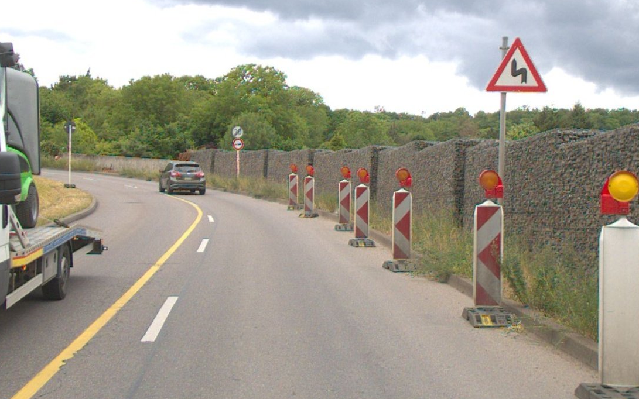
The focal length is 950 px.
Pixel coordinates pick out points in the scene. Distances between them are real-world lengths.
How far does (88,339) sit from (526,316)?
4.12 m

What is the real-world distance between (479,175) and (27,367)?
37.4 ft

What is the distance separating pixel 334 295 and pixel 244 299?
47.8 inches

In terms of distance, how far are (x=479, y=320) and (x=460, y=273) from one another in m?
3.25

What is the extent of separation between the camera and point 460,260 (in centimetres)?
1382

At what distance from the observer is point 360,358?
26.0 feet

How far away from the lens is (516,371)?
7.76 meters

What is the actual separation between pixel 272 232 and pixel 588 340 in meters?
15.0

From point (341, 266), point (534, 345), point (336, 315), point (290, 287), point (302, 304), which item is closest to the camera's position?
point (534, 345)

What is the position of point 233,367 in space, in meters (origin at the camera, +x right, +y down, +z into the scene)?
(-0.68, 1.27, 7.54)

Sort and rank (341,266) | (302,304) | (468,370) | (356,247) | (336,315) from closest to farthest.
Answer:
(468,370) < (336,315) < (302,304) < (341,266) < (356,247)

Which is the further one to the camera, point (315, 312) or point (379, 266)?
point (379, 266)

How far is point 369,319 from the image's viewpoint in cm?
1007

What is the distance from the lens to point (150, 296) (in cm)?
1154

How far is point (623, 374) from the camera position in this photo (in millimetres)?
6488

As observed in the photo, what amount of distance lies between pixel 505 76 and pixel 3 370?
816cm

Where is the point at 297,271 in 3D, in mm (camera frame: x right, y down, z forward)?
(-333, 1049, 14534)

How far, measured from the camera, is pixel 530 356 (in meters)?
8.20

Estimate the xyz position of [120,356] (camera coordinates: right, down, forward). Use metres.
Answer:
(-1.65, 1.25, 7.86)

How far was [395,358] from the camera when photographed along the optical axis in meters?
7.94

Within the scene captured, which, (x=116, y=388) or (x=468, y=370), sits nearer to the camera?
(x=116, y=388)

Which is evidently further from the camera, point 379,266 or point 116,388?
point 379,266

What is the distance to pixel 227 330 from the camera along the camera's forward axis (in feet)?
30.1
